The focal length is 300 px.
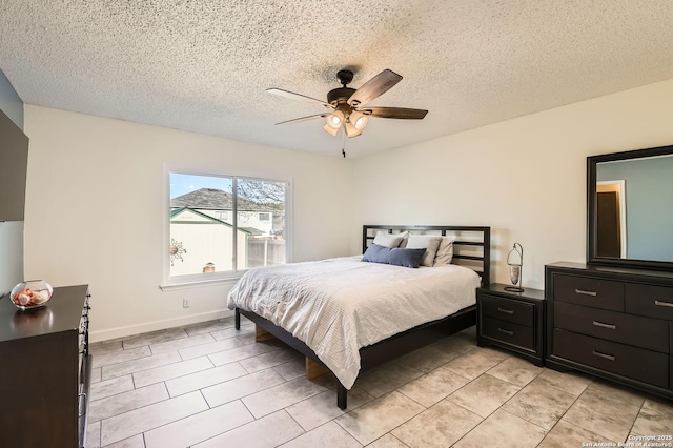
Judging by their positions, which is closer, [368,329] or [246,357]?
[368,329]

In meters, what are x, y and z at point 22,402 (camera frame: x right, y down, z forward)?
(-1.47, 0.84, 1.41)

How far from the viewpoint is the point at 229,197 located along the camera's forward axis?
173 inches

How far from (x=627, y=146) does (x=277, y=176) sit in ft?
13.6

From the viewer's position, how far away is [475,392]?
238cm

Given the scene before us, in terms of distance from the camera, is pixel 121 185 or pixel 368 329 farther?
pixel 121 185

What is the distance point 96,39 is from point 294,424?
2881 millimetres

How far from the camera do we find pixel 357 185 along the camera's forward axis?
5.64 metres

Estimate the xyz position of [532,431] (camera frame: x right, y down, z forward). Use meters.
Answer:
(1.26, 1.34, 1.93)

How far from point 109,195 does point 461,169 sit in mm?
4361

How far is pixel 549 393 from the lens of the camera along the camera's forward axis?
2.37 metres

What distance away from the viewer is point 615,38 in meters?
1.99

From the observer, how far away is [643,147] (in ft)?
8.82

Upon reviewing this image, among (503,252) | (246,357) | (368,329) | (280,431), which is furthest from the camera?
(503,252)

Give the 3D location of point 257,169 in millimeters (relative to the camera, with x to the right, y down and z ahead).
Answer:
(-1211, -826, 4578)

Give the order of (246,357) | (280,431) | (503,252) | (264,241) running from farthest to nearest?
(264,241) > (503,252) > (246,357) > (280,431)

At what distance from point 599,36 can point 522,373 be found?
8.76 feet

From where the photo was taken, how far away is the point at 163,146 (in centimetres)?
381

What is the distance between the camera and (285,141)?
14.5 feet

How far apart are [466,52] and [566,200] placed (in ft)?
6.62

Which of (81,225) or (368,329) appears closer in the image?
(368,329)

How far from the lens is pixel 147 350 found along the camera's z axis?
10.4ft

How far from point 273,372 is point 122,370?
4.54 ft
